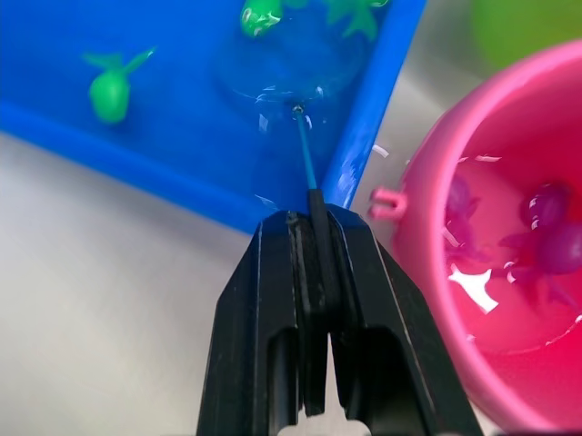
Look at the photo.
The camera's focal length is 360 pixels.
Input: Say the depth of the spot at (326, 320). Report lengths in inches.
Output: approximately 2.5 in
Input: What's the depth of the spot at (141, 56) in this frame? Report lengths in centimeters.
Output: approximately 18.6 cm
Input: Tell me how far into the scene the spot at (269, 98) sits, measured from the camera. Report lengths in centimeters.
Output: approximately 17.7 cm
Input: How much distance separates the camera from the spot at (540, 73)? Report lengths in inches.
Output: approximately 4.0 in
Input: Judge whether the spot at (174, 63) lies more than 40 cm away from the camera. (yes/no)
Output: no
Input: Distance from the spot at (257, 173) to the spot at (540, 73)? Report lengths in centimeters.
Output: approximately 11.6 cm
